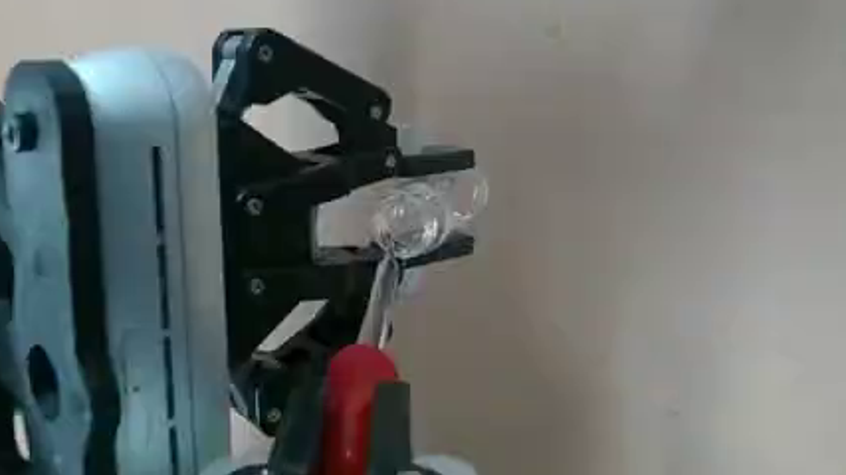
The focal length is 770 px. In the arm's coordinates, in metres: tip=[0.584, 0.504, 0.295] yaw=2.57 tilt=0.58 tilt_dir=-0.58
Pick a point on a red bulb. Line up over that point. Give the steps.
Red bulb: pixel (349, 408)
Spot straight below the gripper: (690, 203)
Error right in the picture ≈ 0.007 m, ignoring height (the point only appears left of the landing spot because of the viewpoint)
Error up in the picture ≈ 0.008 m, ignoring height (the point only appears below the landing spot because of the viewpoint)
Picture right, in the arm's axes = (cos(yaw), sin(yaw)) = (cos(2.57), sin(2.57)) = (-0.841, 0.541)
Picture up, in the arm's axes = (-sin(yaw), cos(yaw)) = (-0.541, -0.841)
Move = error right · picture right + error up · picture up = 0.007 · (-0.841, 0.541) + 0.008 · (-0.541, -0.841) = (-0.010, -0.003) m
New position = tip + move = (0.584, 0.504) + (-0.010, -0.003) = (0.574, 0.501) m
Length of the move = √((-0.010)² + (-0.003)²) = 0.010 m
Lined up before the move (within 0.02 m)? 0.010 < 0.02, so yes
